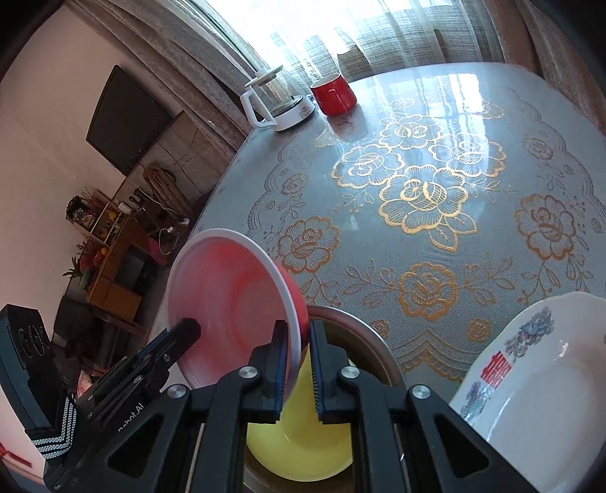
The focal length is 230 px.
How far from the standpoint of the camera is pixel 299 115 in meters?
0.495

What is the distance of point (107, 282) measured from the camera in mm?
1852

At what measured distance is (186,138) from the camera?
1217mm

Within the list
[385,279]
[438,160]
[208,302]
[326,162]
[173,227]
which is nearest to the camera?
[208,302]

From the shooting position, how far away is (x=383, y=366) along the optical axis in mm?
131

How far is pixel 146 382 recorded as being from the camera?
96 millimetres

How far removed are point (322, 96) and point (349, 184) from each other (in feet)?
0.875

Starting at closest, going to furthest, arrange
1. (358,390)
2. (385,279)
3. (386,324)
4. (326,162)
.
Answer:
(358,390), (386,324), (385,279), (326,162)

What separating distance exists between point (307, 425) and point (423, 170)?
1.038ft

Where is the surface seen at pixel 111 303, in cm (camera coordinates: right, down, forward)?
(-199.8, 41.9, 186.6)

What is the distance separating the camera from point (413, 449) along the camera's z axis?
0.160 feet

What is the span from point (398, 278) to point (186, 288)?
0.184 metres

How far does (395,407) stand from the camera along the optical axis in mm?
62

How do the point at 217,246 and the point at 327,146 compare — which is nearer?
the point at 217,246

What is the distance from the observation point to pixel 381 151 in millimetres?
313

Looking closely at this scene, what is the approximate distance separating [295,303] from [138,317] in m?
2.873

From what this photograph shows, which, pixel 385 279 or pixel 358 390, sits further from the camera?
pixel 385 279

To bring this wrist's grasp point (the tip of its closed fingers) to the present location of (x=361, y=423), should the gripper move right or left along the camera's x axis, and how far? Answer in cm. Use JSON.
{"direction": "right", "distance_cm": 1.7}

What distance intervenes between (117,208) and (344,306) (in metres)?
2.989

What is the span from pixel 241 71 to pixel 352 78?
0.470 meters

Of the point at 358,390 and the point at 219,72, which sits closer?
the point at 358,390

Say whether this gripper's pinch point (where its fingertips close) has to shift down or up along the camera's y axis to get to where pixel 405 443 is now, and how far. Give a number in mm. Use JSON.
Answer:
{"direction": "down", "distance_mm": 24}

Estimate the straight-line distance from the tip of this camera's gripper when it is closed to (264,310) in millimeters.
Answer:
39

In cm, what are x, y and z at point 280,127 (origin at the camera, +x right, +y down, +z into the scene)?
(-4.5, -35.0, 52.2)

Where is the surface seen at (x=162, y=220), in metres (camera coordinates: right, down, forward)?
(-1.268, -0.408, 1.881)

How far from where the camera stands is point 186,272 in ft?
0.486

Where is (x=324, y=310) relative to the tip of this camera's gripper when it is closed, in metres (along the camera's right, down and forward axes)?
(0.019, -0.002, 0.045)
